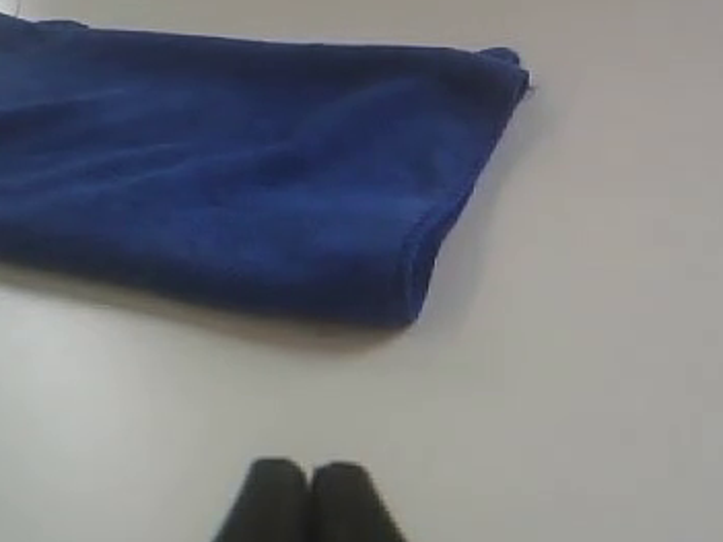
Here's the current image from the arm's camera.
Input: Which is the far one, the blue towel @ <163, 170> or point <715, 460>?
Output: the blue towel @ <163, 170>
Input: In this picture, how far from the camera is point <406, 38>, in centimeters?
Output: 50.9 cm
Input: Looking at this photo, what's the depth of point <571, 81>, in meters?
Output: 0.460 m
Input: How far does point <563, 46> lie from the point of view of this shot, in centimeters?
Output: 48.5 cm
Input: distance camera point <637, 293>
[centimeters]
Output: 35.2 cm
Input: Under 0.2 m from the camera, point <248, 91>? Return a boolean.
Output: false
